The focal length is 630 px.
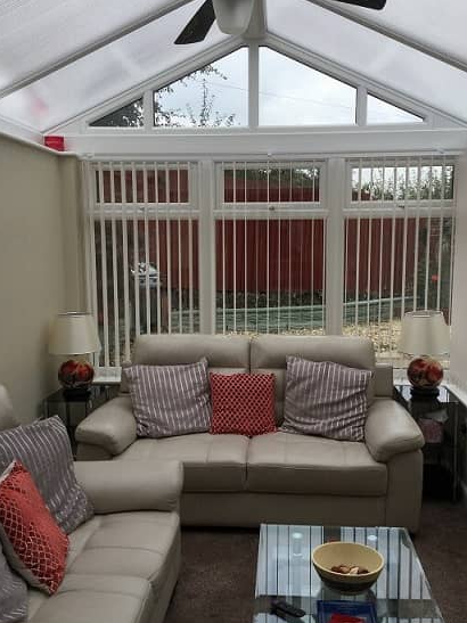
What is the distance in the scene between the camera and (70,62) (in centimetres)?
370

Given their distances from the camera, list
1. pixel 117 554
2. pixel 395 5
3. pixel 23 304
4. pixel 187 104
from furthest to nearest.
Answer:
pixel 187 104
pixel 23 304
pixel 395 5
pixel 117 554

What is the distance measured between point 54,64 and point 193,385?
6.91ft

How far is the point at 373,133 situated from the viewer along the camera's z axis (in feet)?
15.2

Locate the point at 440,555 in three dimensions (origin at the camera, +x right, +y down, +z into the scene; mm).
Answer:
(1110, 1309, 3364)

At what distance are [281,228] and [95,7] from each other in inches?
81.7

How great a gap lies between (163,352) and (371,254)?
68.7 inches

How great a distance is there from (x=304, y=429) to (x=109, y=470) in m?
1.44

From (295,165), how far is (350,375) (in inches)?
66.9

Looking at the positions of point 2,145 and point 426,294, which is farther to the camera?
point 426,294

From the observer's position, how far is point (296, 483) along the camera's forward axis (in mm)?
3509

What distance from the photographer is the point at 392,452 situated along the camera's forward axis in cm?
345

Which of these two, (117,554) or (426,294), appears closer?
(117,554)

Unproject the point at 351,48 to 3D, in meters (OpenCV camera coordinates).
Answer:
(0.79, -1.76, 4.20)

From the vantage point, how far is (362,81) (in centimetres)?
463

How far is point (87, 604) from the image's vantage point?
6.90 feet

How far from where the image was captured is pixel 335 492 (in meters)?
3.50

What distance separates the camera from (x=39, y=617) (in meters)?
2.05

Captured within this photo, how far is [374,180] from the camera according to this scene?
15.4 ft

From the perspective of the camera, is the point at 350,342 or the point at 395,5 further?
the point at 350,342

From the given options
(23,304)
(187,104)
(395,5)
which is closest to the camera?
(395,5)

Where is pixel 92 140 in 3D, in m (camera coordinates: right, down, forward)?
(-1.07, -1.30, 4.78)

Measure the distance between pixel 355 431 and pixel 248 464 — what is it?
2.53ft
